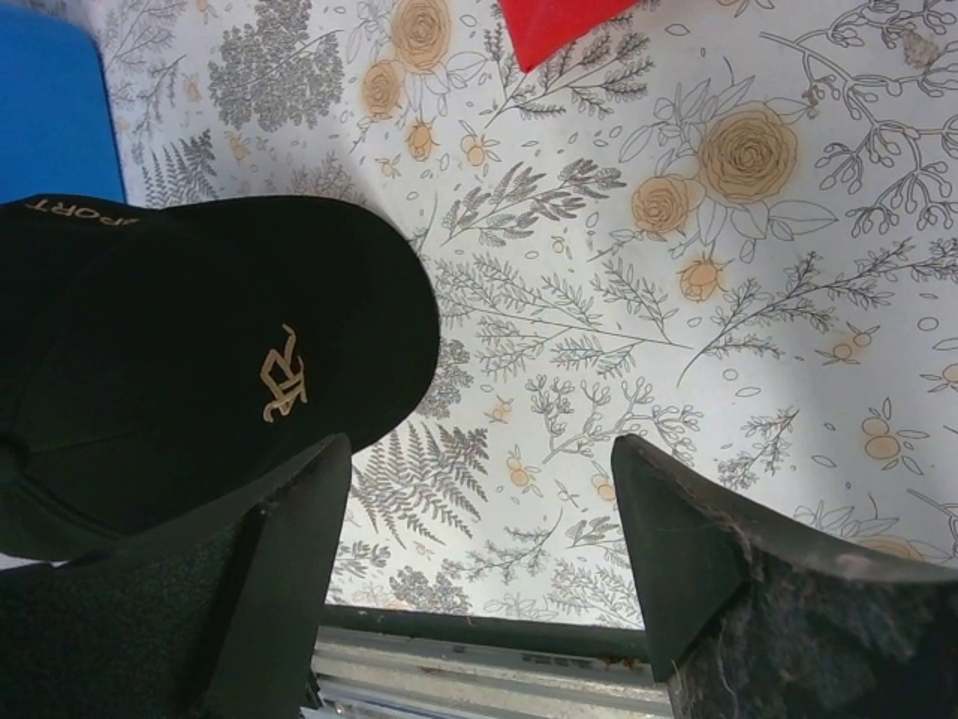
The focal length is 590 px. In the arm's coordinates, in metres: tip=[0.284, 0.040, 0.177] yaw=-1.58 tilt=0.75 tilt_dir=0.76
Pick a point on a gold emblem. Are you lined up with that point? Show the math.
Gold emblem: at (288, 390)
Spot straight below the gripper: (675, 299)
Error right in the image ≈ -0.154 m
Error up in the image ≈ -0.043 m
Image right, in the arm's axes = (cos(yaw), sin(yaw)) = (cos(-1.58), sin(-1.58)) = (-0.009, -1.000)
Image up, in the arm's axes = (-sin(yaw), cos(yaw)) = (1.000, -0.009)
Move = error right * image right + error up * image up = -0.154 * (-0.009, -1.000) + (-0.043) * (1.000, -0.009) = (-0.042, 0.154) m
Goal = tip + move = (0.284, 0.040) + (-0.042, 0.154) = (0.242, 0.194) m
Length of the move = sqrt((-0.042)^2 + 0.154^2) = 0.160 m
Lined up (within 0.02 m)? 0.160 >= 0.02, so no
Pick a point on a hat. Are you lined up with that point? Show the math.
Hat: at (190, 343)
Spot straight below the gripper: (675, 299)
Error right in the image ≈ -0.160 m
Error up in the image ≈ -0.008 m
Image right, in the arm's axes = (cos(yaw), sin(yaw)) = (cos(-1.58), sin(-1.58)) = (-0.009, -1.000)
Image up, in the arm's axes = (-sin(yaw), cos(yaw)) = (1.000, -0.009)
Move = error right * image right + error up * image up = -0.160 * (-0.009, -1.000) + (-0.008) * (1.000, -0.009) = (-0.007, 0.160) m
Goal = tip + move = (0.284, 0.040) + (-0.007, 0.160) = (0.277, 0.200) m
Length of the move = sqrt((-0.007)^2 + 0.160^2) = 0.160 m
Lined up (within 0.02 m)? 0.160 >= 0.02, so no
